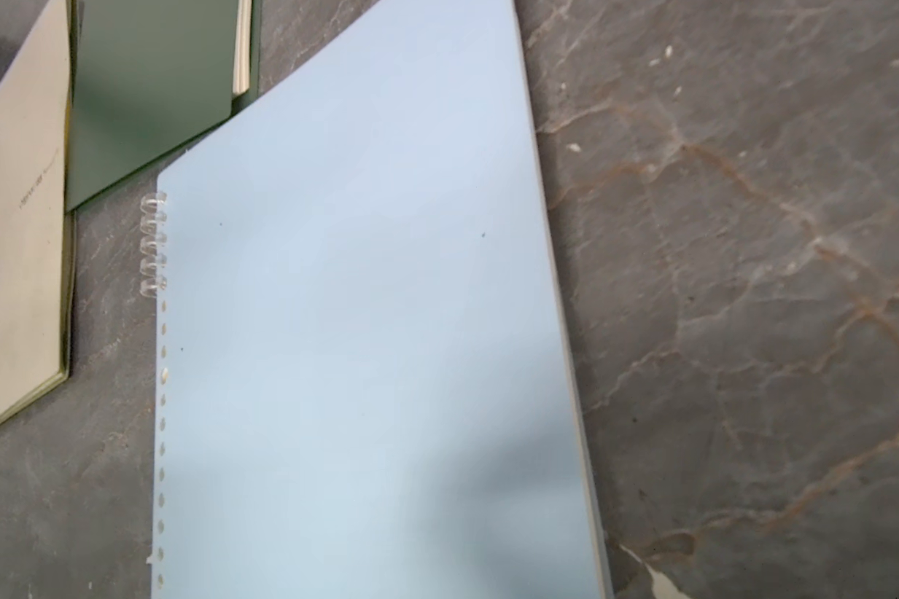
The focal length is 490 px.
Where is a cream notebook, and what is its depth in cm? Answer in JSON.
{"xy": [17, 343], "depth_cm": 31.6}
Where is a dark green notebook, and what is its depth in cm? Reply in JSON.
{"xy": [153, 82], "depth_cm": 25.5}
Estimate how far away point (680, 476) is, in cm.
10.3
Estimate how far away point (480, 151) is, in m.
0.135
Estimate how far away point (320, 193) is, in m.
0.169
